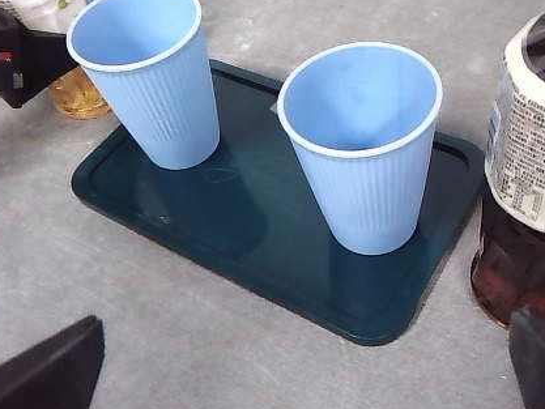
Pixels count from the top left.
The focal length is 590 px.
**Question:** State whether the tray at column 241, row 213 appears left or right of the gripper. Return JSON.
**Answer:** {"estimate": "left"}

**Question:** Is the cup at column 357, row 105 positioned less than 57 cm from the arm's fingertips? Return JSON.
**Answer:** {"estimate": true}

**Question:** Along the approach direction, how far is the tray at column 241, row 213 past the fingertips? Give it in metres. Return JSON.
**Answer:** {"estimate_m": 0.255}

